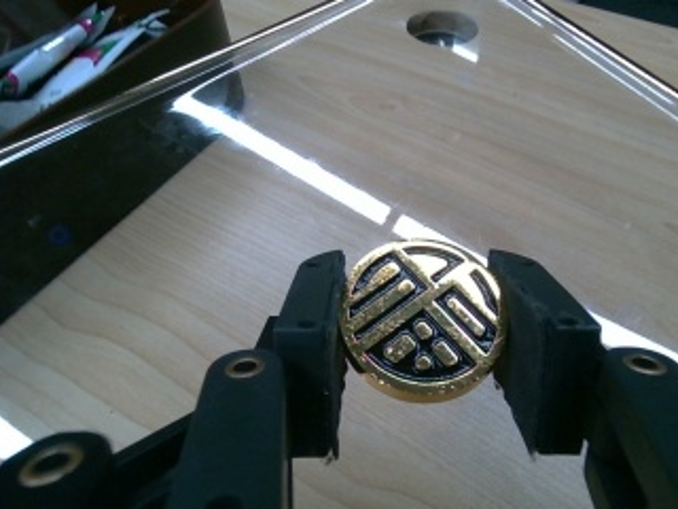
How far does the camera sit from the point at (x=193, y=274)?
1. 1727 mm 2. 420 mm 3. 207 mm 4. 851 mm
3
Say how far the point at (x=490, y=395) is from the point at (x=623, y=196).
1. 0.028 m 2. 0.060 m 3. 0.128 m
3
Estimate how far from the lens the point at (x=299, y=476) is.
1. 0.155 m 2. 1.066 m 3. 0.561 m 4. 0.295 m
1
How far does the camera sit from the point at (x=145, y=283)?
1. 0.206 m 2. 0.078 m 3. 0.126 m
1
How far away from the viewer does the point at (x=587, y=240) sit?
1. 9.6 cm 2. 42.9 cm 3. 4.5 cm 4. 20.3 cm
4
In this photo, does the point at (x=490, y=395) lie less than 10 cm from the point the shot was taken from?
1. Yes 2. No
2
